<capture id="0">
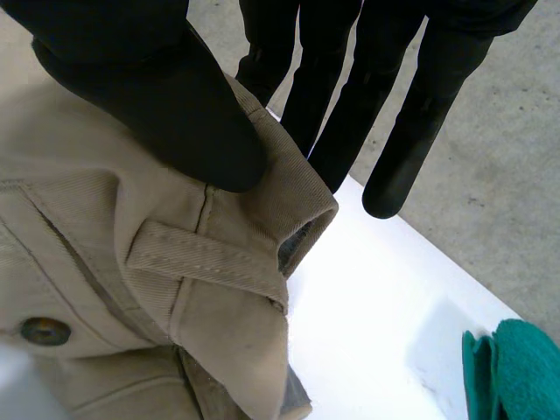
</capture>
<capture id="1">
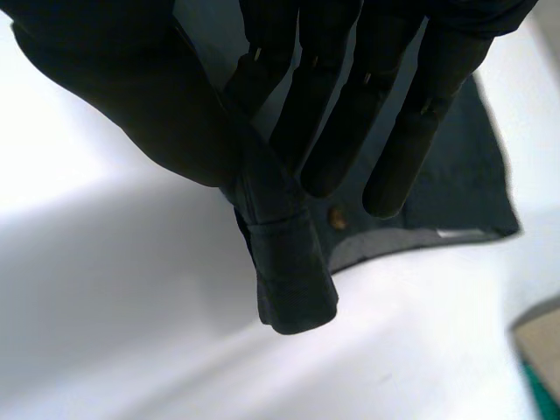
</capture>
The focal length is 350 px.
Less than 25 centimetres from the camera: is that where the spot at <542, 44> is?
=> no
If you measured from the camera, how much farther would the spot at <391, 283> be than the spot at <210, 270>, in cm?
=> 6.6 centimetres
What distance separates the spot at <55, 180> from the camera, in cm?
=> 19.5 centimetres
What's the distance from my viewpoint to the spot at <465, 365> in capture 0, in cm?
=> 37.0 centimetres
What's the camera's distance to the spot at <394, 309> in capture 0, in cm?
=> 38.1 centimetres
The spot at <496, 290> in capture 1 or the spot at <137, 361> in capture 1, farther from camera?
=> the spot at <496, 290> in capture 1
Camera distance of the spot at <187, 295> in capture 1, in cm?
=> 21.1 centimetres
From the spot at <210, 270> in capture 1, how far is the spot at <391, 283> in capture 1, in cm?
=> 15.5 centimetres
